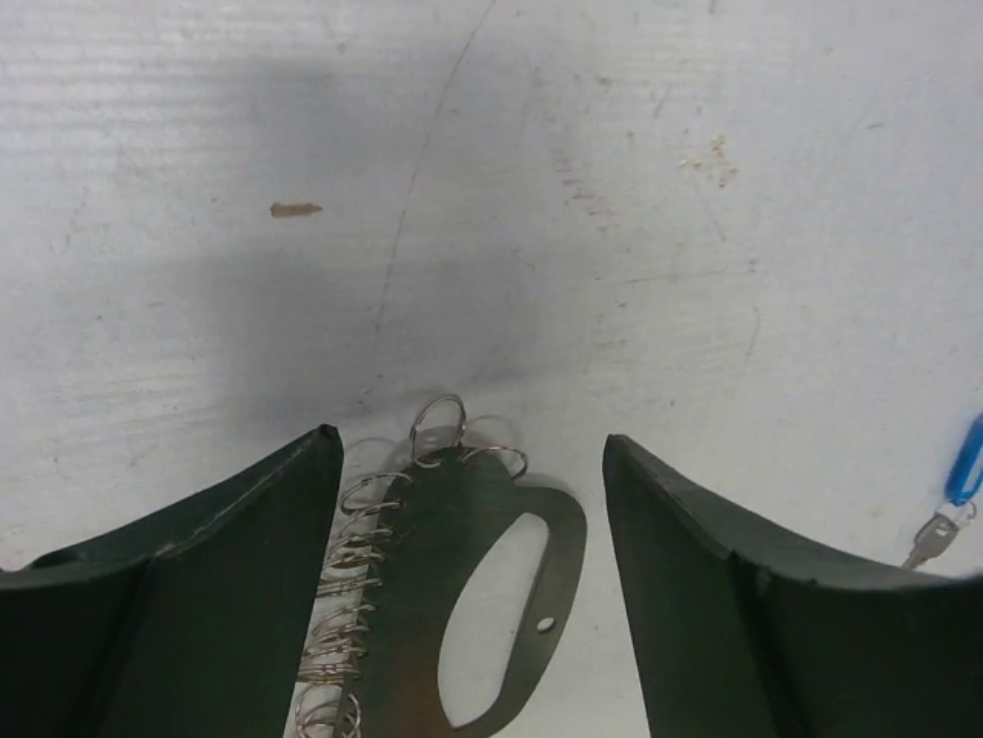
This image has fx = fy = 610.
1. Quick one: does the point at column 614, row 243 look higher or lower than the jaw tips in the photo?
The point at column 614, row 243 is higher in the photo.
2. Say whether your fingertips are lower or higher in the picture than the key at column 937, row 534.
In the picture, the fingertips appear higher than the key at column 937, row 534.
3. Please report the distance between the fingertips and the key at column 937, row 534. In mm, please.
Estimated at 271 mm.
